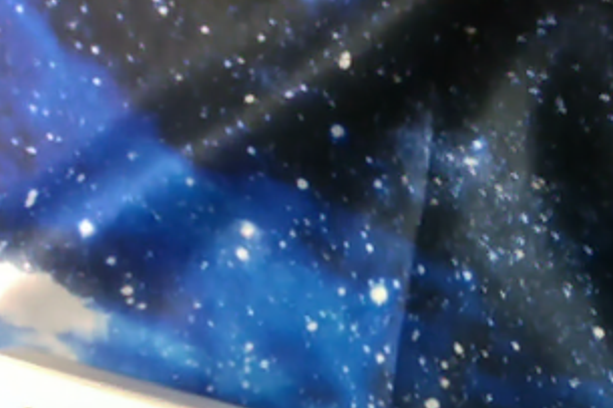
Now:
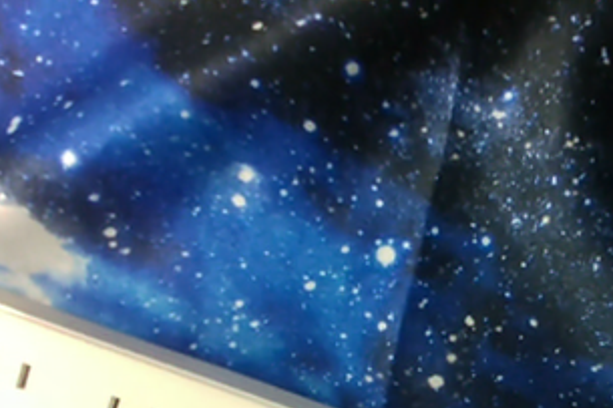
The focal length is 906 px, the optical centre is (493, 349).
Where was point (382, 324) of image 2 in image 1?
[380, 356]
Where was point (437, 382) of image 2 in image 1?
[433, 406]
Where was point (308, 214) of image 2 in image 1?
[306, 261]
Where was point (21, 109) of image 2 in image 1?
[36, 183]
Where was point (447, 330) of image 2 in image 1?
[439, 358]
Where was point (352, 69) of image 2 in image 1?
[337, 131]
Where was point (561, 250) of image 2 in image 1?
[536, 280]
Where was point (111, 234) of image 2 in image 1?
[128, 292]
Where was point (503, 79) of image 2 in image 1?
[472, 130]
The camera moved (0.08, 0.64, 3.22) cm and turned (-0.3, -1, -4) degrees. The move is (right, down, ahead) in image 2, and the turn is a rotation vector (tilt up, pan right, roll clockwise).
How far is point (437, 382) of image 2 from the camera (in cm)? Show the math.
Match in image 1: (433, 406)
Lens distortion: small
Without the rotation = (433, 406) rotated by (0.3, 1, 4) degrees = (445, 397)
Shift in y = 397 - 382 = 15 px
Pixels from centre = 397 - 349 = 48 px
Depth = (focal length * move down - pixels from centre * move ahead) / shift = (906 * 0.64 - 48 * 3.22) / 15 = (579.84 - 154.56) / 15 = 425.28 / 15 = 28.4 cm
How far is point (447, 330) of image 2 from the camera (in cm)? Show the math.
Match in image 1: (439, 358)
Lens distortion: small
Without the rotation = (439, 358) rotated by (0.3, 1, 4) degrees = (455, 350)
Shift in y = 350 - 330 = 20 px
Pixels from centre = 350 - 349 = 1 px
Depth = (focal length * move down - pixels from centre * move ahead) / shift = (906 * 0.64 - 1 * 3.22) / 20 = (579.84 - 3.22) / 20 = 576.62 / 20 = 28.8 cm
